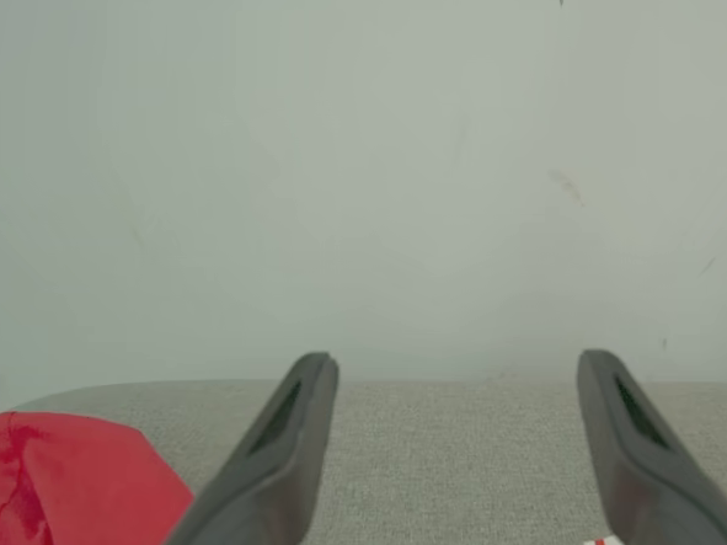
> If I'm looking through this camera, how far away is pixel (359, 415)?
It's roughly 360mm from the lens.
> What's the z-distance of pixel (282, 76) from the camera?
I'd estimate 565mm.
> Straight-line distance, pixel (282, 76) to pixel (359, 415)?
They're about 339mm apart.
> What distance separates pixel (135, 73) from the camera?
576mm or so.
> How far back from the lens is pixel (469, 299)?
Around 630mm.
